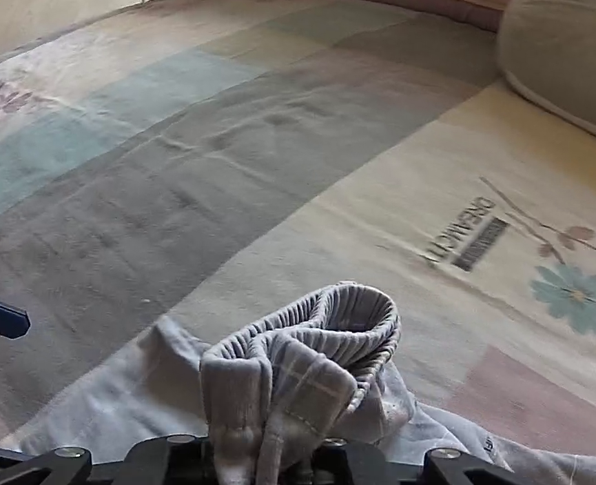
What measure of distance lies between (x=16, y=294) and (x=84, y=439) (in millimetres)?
159

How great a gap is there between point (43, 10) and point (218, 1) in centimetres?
83.6

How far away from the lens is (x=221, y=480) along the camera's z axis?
9.0 cm

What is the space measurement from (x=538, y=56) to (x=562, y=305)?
0.363m

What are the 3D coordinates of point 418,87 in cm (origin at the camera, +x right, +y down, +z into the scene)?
(14.4, -18.6, 58.3)

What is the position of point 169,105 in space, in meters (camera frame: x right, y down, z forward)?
(-0.149, -0.164, 0.577)

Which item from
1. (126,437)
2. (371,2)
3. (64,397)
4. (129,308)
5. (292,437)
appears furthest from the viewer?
(371,2)

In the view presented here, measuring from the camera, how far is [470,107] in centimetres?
54.2

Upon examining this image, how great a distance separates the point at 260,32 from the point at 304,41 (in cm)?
9.2

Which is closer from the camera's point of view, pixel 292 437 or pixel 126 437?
pixel 292 437

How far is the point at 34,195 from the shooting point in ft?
1.475

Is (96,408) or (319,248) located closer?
(96,408)

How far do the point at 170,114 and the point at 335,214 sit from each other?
26.8cm

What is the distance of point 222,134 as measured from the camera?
503 mm

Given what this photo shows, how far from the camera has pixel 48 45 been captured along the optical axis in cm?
90.0

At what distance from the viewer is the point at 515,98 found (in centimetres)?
56.4

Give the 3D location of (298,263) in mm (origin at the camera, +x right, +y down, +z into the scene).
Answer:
(0, 14, 350)

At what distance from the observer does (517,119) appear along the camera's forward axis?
52.3 centimetres

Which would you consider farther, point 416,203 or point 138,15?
point 138,15

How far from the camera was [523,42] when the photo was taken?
1.809 feet

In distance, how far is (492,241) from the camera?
367 millimetres

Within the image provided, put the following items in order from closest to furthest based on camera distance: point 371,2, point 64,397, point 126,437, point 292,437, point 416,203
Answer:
1. point 292,437
2. point 126,437
3. point 64,397
4. point 416,203
5. point 371,2

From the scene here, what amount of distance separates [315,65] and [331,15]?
26.1cm
